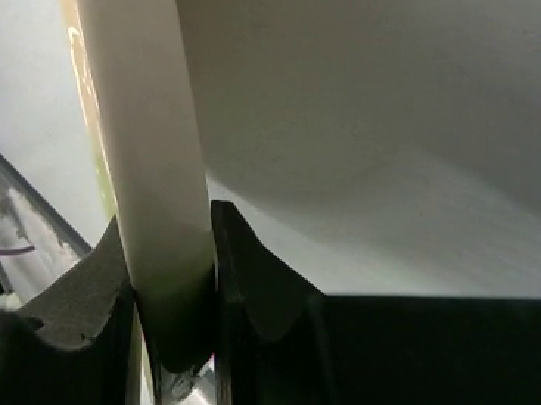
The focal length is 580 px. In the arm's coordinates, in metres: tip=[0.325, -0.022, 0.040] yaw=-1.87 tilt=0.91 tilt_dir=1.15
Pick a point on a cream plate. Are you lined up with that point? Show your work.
Cream plate: pixel (133, 46)
Going straight down, the gripper lands at: (323, 122)
Offset right in the image ≈ 0.010 m, ignoring height (the point only appears left of the landing spot because of the viewpoint)
Offset up in the image ≈ 0.064 m
Image right, in the arm's axes = (cos(yaw), sin(yaw)) = (cos(-1.87), sin(-1.87)) = (-0.295, -0.956)
Image up, in the arm's axes = (-sin(yaw), cos(yaw)) = (0.956, -0.295)
Move = offset right × image right + offset up × image up = 0.010 × (-0.295, -0.956) + 0.064 × (0.956, -0.295) = (0.058, -0.028) m
New position = tip + move = (0.325, -0.022) + (0.058, -0.028) = (0.383, -0.050) m
Length of the move = √(0.058² + (-0.028)²) = 0.064 m
Lined up (within 0.02 m)? 0.064 ≥ 0.02, so no
